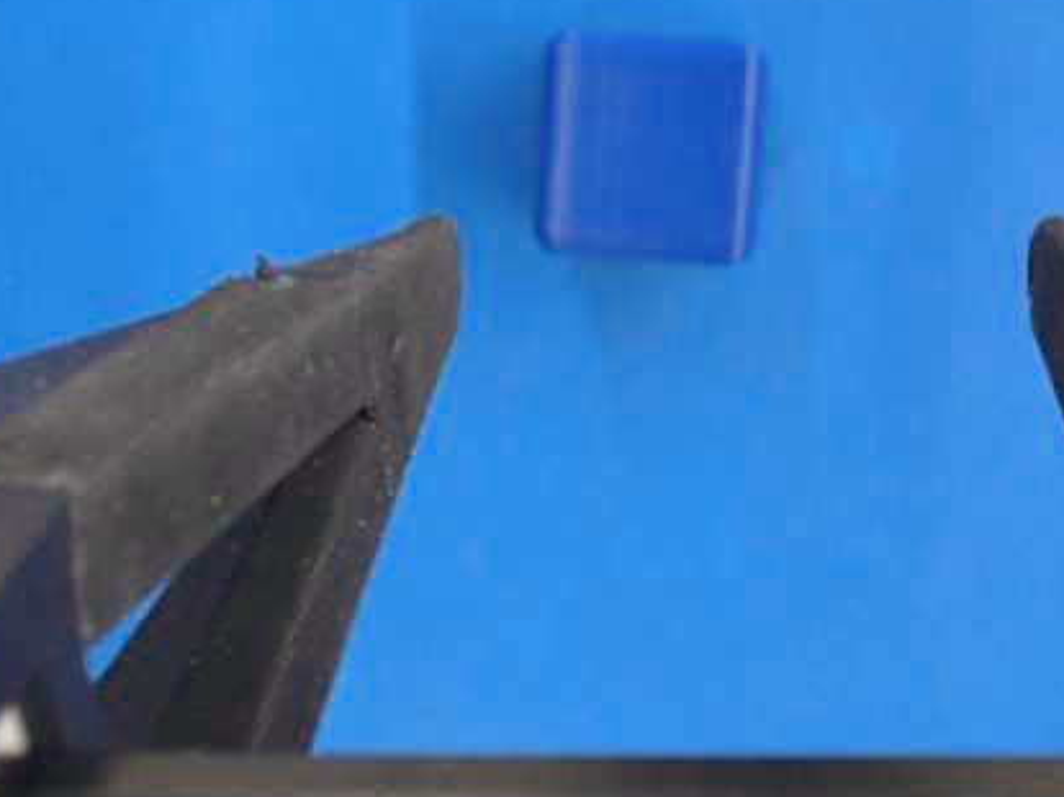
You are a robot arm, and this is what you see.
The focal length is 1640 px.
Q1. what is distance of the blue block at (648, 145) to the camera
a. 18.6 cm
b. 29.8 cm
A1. b. 29.8 cm

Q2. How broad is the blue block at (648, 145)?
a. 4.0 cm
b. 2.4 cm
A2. a. 4.0 cm

